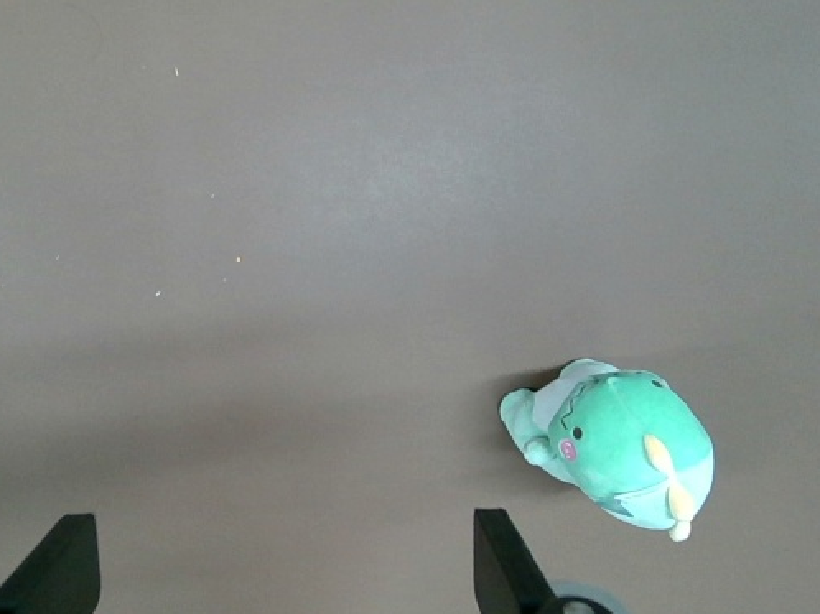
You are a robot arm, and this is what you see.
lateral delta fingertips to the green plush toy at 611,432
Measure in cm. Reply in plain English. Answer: Lining my fingers up with the green plush toy at 611,432 takes a sideways move of 20.6 cm to the right.
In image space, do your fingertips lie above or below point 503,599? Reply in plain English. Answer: The fingertips appear above point 503,599 in the image.
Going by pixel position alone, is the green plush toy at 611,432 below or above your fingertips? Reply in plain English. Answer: In the 2D image, the green plush toy at 611,432 is above the fingertips.
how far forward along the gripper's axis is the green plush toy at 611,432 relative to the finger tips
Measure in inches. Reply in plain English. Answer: In the gripper's forward direction, the gap from the tips to the green plush toy at 611,432 measures 10.2 in.
